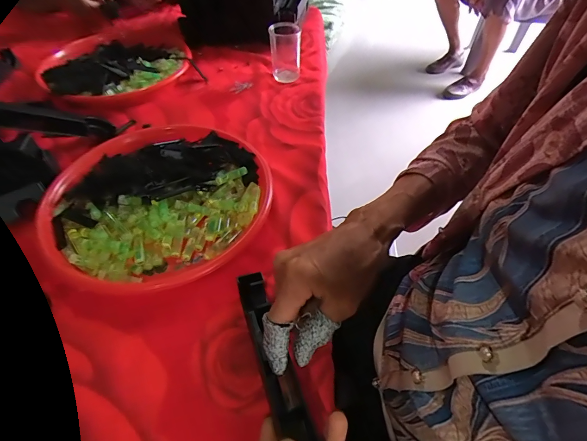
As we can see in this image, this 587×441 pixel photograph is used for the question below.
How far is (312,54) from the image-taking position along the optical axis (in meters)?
0.686

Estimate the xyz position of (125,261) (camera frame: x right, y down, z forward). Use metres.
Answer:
(-0.173, 0.042, 0.347)

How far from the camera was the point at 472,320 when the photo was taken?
0.243 metres

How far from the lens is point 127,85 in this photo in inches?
20.66

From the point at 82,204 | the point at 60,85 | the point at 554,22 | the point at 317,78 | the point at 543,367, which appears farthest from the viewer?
the point at 317,78

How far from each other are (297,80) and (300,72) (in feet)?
0.074

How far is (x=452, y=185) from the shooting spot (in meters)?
0.328

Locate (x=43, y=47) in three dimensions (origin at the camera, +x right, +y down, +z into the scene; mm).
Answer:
(-484, -335, 654)

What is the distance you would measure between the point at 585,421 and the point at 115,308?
0.333 meters

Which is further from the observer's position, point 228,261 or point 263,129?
point 263,129

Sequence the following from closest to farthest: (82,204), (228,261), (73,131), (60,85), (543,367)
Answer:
1. (543,367)
2. (228,261)
3. (82,204)
4. (73,131)
5. (60,85)

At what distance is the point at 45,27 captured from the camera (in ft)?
2.445

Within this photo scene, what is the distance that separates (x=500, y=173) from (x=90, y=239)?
0.371 metres

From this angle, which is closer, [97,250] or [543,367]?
[543,367]

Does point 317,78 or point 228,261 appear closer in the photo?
point 228,261

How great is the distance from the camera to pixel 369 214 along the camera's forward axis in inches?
11.45

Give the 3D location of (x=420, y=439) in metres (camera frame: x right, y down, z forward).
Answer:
(0.108, 0.187, 0.288)

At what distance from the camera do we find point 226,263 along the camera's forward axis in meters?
0.335

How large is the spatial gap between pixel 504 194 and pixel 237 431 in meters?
0.265

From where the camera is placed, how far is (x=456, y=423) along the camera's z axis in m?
0.252

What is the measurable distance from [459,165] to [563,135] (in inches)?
5.58

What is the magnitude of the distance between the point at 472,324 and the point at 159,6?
2.958 feet

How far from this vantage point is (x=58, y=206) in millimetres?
379
